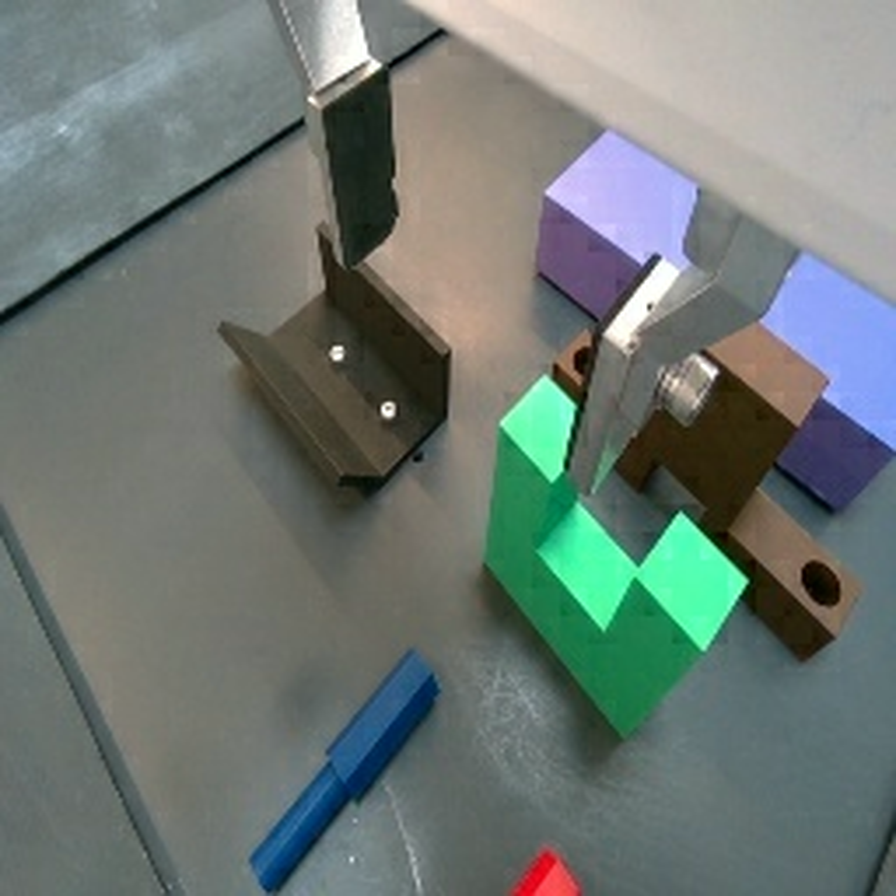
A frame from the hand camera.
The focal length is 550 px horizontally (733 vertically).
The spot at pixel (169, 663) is 0mm above the table.
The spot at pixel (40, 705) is 18mm above the table.
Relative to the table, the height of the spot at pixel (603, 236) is 53mm.
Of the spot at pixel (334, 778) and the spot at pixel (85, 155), the spot at pixel (85, 155) is higher.
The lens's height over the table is 284mm.
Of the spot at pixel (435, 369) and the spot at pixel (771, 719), the spot at pixel (771, 719) is lower.
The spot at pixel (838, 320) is 54mm above the table.
